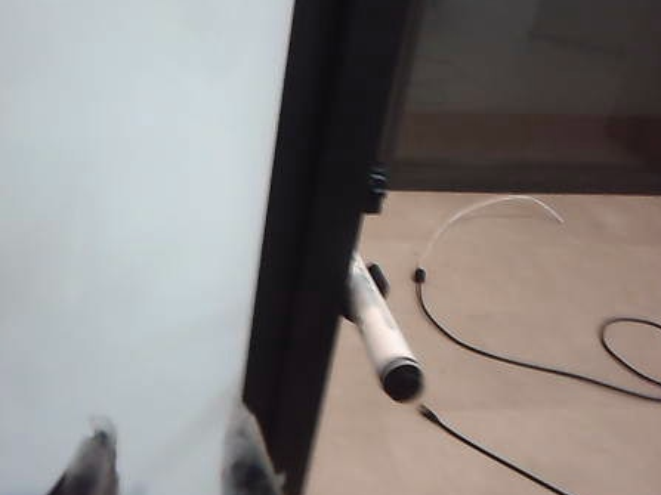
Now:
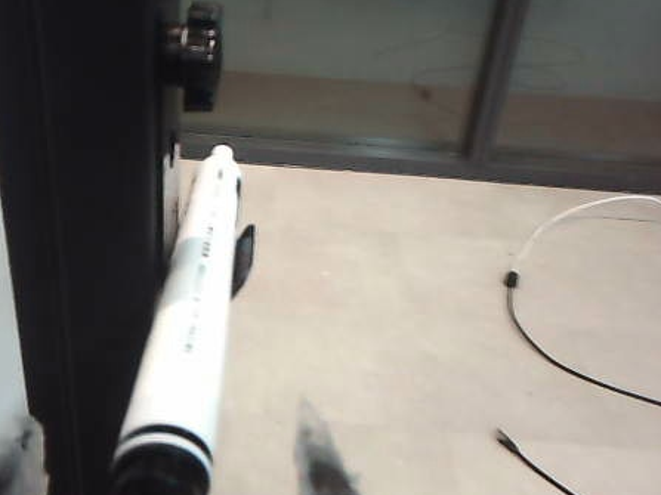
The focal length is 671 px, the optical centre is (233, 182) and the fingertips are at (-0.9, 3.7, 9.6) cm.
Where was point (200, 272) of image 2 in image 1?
[371, 290]
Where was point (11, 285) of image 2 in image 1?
[252, 308]
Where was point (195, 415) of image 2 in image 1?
[412, 352]
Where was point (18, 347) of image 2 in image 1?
[245, 347]
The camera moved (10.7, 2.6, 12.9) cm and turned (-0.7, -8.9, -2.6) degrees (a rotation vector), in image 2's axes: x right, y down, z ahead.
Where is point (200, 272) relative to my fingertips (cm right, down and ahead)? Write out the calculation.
Match in image 1: (371, 290)
Lens distortion: small
Without the rotation = (371, 290) rotated by (0.7, 8.9, 2.6) degrees = (479, 295)
Parallax in x = 479 - 200 = 279 px
Pixels from centre = 479 - 233 = 246 px
Depth = (focal length × move right - pixels from centre × move ahead) / parallax = (671 × 10.7 - 246 × 12.9) / 279 = (7179.7 - 3173.4) / 279 = 4006.3 / 279 = 14.4 cm
Right of the camera = (x - centre x) × depth / focal length = (200 - 233) × 14.4 / 671 = -0.7 cm
Down from the camera = (y - centre y) × depth / focal length = (272 - 182) × 14.4 / 671 = 1.9 cm
Offset = (right, down, depth) - fingertips = (-0.7, 1.9, 14.4) - (-0.9, 3.7, 9.6) = (0.2, -1.8, 4.8) cm
Between the fingers? no
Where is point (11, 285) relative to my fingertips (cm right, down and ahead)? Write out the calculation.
Match in image 1: (252, 308)
Lens distortion: small
Without the rotation = (252, 308) rotated by (0.7, 8.9, 2.6) degrees = (352, 305)
Parallax in x = 352 - 11 = 341 px
Pixels from centre = 352 - 233 = 119 px
Depth = (focal length × move right - pixels from centre × move ahead) / parallax = (671 × 10.7 - 119 × 12.9) / 341 = (7179.7 - 1535.1) / 341 = 5644.6 / 341 = 16.6 cm
Right of the camera = (x - centre x) × depth / focal length = (11 - 233) × 16.6 / 671 = -5.5 cm
Down from the camera = (y - centre y) × depth / focal length = (285 - 182) × 16.6 / 671 = 2.5 cm
Offset = (right, down, depth) - fingertips = (-5.5, 2.5, 16.6) - (-0.9, 3.7, 9.6) = (-4.6, -1.2, 7.0) cm
Between the fingers? no
